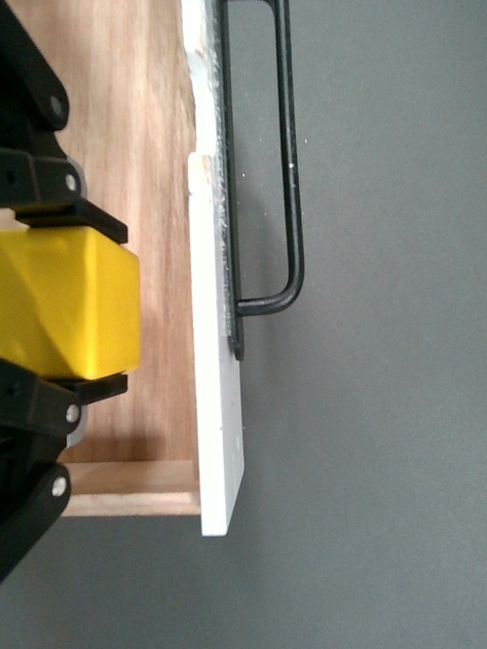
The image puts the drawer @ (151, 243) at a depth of 22.8 centimetres.
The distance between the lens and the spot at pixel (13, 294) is 13.1 centimetres.
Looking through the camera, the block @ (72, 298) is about 12.9 centimetres away.
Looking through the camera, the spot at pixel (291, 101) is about 18.4 centimetres away.
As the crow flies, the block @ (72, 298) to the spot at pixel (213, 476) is 8.1 centimetres.
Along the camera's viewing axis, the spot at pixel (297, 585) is 31.7 centimetres out.
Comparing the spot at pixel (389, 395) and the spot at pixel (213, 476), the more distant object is the spot at pixel (389, 395).
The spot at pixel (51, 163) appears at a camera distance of 10.6 centimetres.
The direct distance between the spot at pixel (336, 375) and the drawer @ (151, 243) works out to 18.1 centimetres.
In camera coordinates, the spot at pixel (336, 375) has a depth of 32.1 centimetres.
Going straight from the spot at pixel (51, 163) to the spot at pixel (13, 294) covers 4.8 centimetres.
